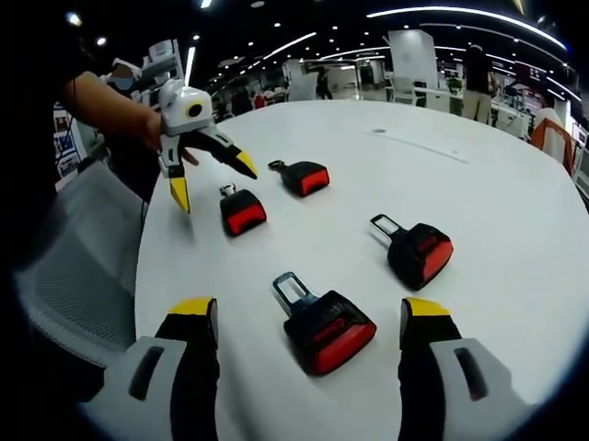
Operator: Please report the distance between the lens and pixel (306, 179). No need to be exact. Reply in plain English.
Robot: Looks like 26 cm.
Operator: Need the closer of pixel (408, 123) and pixel (414, 265) to the camera. Reply in plain English.
Robot: Pixel (414, 265) is closer.
Operator: Find the depth of pixel (136, 196). No need to be exact. Reply in plain English.
Robot: Somewhere near 38 cm.
Operator: Which is farther away in this picture, pixel (412, 146) or pixel (395, 98)? Reply in plain English.
Robot: Looks like pixel (395, 98).
Operator: Judging from the image, how far is pixel (408, 123) from pixel (136, 196)? No need to be exact. Reply in plain English.
Robot: approx 83 cm
Operator: distance from camera to pixel (333, 378)? No need to be exact. Reply in plain English.
Robot: It's roughly 9 cm from the lens.
Operator: I need the actual distance from pixel (414, 265) to pixel (412, 146), not the on-screen one. No need to be exact. Reply in plain English.
Robot: Estimated: 34 cm.
Operator: So how far is pixel (333, 378) from pixel (395, 98)? No need to be exact. Reply in plain English.
Robot: Around 307 cm, point to point.
